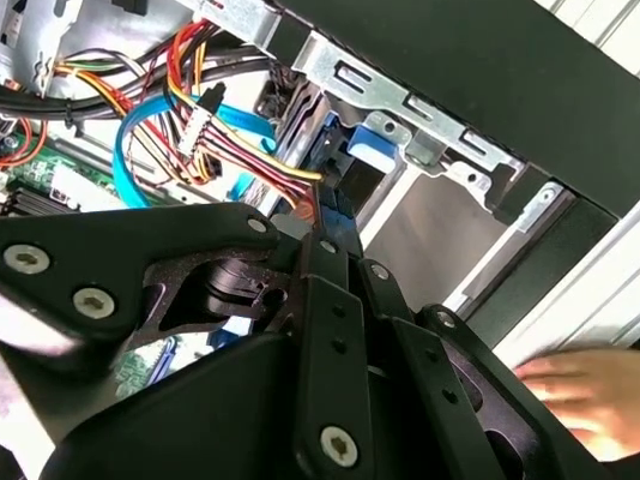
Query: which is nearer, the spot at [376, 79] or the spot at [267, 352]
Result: the spot at [267, 352]
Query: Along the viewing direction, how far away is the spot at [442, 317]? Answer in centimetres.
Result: 12.5 centimeters
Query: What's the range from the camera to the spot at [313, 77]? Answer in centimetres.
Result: 14.4 centimeters
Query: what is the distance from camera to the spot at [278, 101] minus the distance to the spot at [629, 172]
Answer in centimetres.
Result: 11.9 centimeters
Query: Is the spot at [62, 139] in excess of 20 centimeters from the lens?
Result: yep
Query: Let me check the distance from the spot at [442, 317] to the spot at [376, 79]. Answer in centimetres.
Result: 7.3 centimeters
